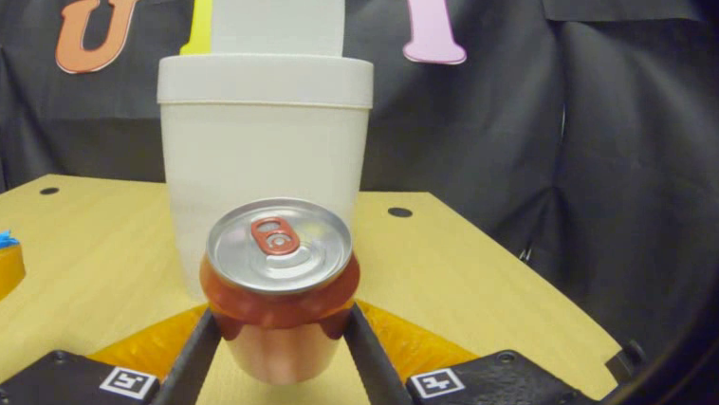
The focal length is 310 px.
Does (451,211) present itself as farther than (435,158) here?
No

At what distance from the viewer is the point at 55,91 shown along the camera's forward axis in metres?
0.477

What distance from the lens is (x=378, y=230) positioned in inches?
22.19

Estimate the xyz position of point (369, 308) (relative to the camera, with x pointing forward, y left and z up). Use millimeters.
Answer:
(142, -7, -59)

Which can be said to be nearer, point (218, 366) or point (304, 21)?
point (218, 366)

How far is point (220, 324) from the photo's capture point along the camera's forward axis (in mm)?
111

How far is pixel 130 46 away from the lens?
1.722 feet

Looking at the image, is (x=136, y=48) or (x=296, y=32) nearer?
(x=296, y=32)

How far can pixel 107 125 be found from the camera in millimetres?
574

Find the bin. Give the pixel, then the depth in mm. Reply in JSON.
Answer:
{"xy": [263, 146], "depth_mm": 242}

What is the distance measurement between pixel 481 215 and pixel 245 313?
0.847m

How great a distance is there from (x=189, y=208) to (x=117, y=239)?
25.9 centimetres

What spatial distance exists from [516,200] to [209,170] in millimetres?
852

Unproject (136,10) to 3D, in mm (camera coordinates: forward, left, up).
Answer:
(492, 569, 593)

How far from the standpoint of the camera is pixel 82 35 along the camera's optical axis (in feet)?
1.475

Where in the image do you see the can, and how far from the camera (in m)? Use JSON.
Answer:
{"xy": [279, 254], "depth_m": 0.103}

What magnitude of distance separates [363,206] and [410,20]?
0.540 meters

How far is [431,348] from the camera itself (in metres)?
0.104

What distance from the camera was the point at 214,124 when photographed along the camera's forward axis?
225mm
